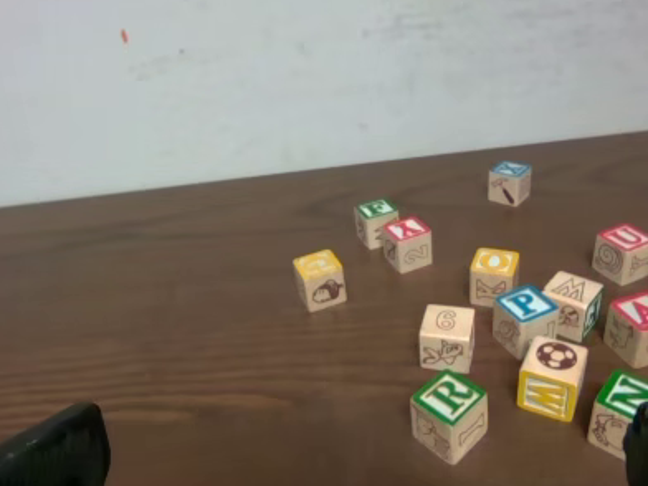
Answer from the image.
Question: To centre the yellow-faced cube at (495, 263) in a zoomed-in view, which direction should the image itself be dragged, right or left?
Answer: left

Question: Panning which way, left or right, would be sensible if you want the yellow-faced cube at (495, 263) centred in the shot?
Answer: right

